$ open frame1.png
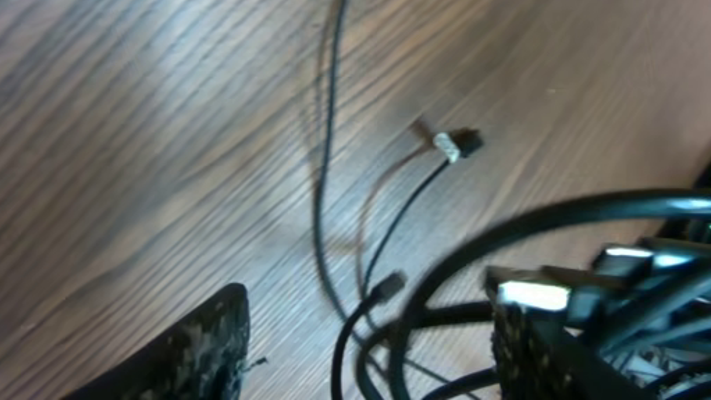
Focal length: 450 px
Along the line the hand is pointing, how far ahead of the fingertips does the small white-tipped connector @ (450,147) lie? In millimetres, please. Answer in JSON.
{"value_mm": 201}

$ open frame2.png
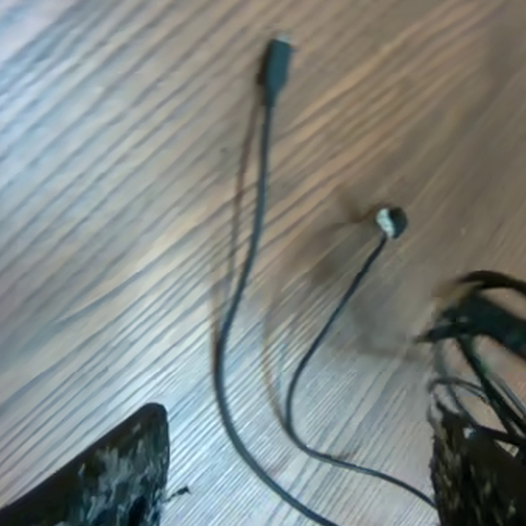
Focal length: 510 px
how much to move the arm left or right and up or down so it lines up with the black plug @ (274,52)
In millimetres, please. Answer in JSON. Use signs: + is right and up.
{"right_mm": -16, "up_mm": 52}

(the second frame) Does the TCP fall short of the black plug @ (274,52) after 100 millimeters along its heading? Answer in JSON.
{"value": true}

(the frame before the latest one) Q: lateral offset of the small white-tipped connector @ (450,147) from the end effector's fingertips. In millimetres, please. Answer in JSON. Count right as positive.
{"right_mm": 48}

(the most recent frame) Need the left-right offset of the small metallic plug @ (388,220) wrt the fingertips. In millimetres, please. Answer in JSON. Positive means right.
{"right_mm": 50}

